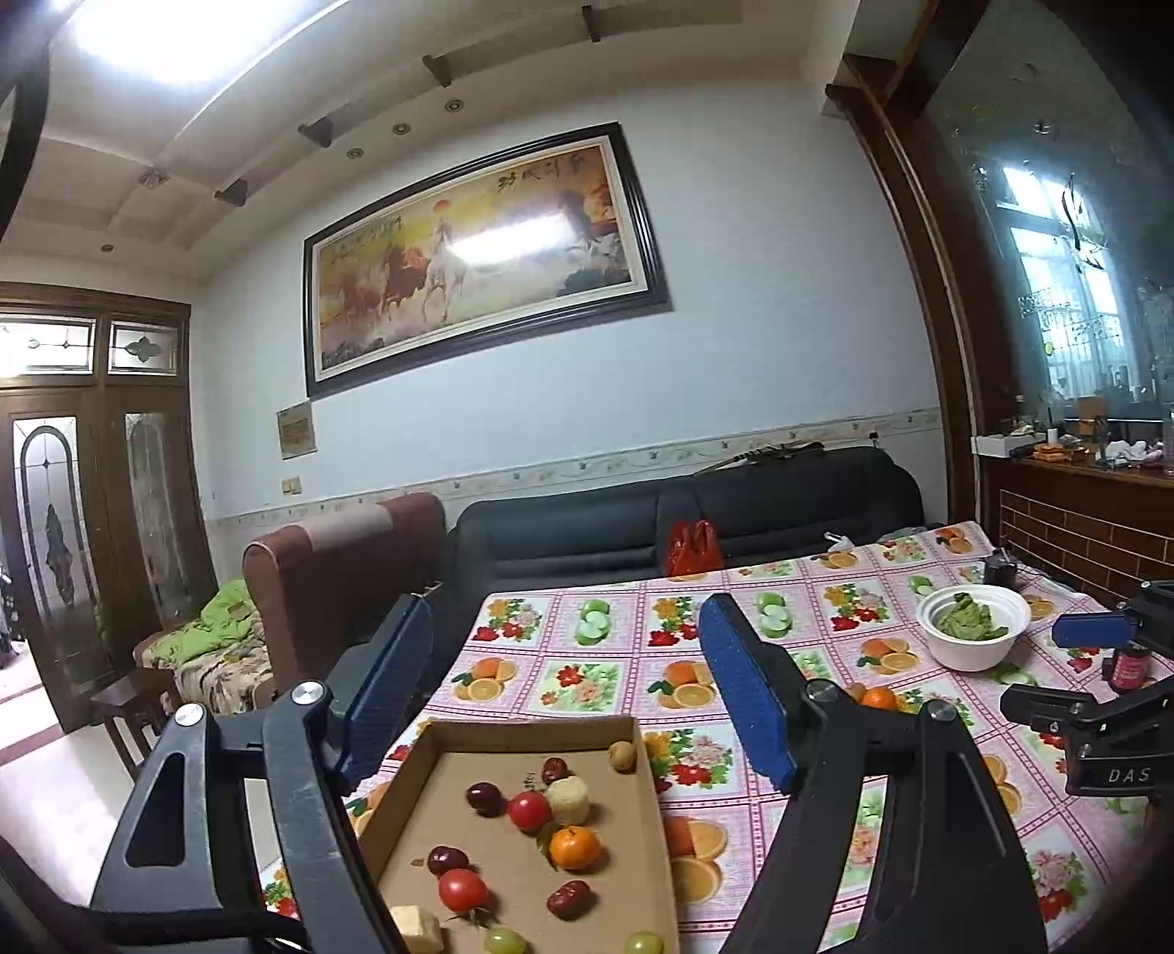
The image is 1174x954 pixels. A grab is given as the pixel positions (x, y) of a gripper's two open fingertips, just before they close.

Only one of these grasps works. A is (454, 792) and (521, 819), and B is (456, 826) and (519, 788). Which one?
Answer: B

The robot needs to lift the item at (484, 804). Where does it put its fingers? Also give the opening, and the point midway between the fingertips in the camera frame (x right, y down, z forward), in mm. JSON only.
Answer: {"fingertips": [[452, 823], [517, 786]], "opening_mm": 68, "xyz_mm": [-64, 265, 297]}

